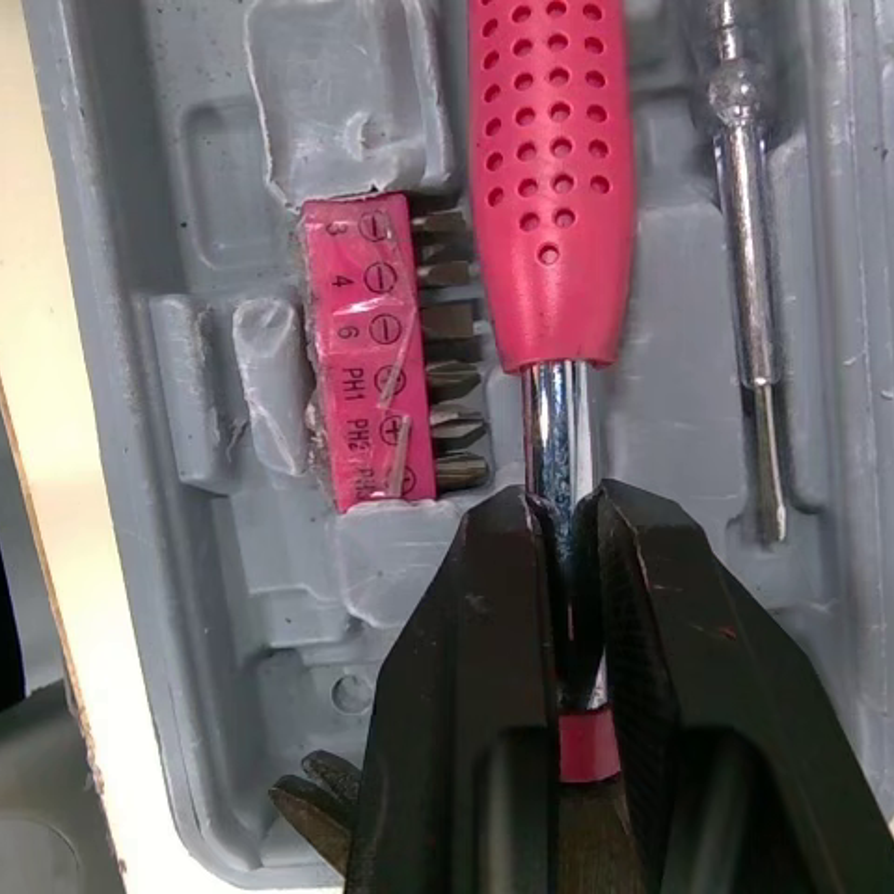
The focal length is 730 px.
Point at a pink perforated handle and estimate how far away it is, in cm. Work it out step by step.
Pixel: (552, 125)
Edges: (473, 187), (633, 179)
Apparent size = √((633 − 473)² + (187 − 179)²) = 160 px
True size ≈ 2.2 cm
Distance = focal length × true size ÷ apparent size = 730 × 2.2 ÷ 160 = 10.0 cm
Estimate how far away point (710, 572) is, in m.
0.073
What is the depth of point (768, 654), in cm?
6.5
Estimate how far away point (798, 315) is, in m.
0.109
